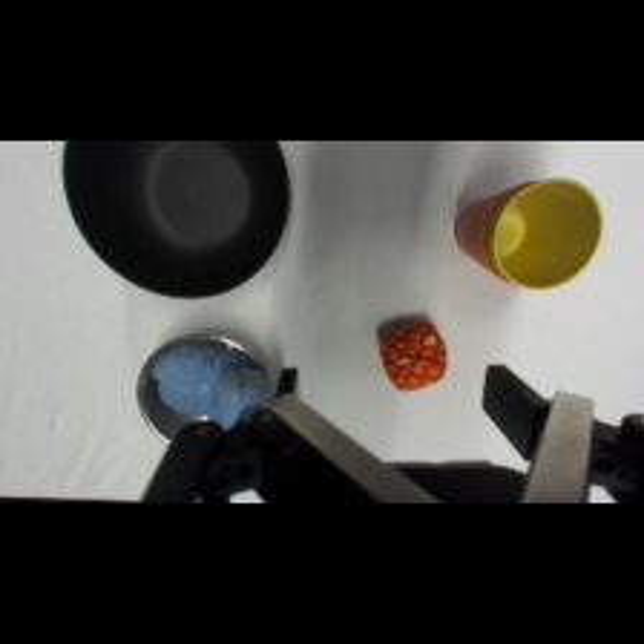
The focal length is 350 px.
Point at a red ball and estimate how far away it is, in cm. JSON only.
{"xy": [412, 355], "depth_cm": 32.4}
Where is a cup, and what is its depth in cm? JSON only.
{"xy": [533, 234], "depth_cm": 31.4}
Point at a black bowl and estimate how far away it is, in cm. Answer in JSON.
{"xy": [176, 214], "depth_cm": 33.3}
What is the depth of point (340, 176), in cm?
33.1
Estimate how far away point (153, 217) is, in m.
0.33
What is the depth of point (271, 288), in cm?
35.7
